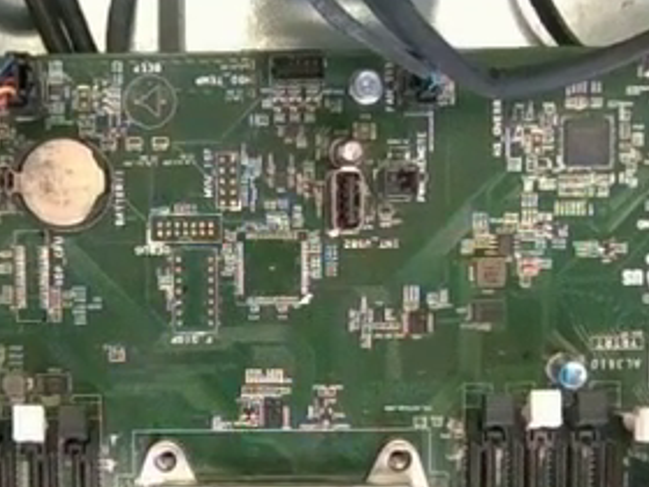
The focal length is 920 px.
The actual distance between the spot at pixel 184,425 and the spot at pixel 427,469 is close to 5.9 cm.
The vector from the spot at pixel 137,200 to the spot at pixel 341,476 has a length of 8.2 cm.
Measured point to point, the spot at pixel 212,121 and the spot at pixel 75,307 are 5.4 cm apart.
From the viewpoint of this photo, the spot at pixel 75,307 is 21.4 cm away.
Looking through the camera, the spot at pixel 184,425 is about 21.6 cm away.
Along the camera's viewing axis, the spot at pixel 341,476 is 21.9 cm out.
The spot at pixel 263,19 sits 23.2 cm from the camera.
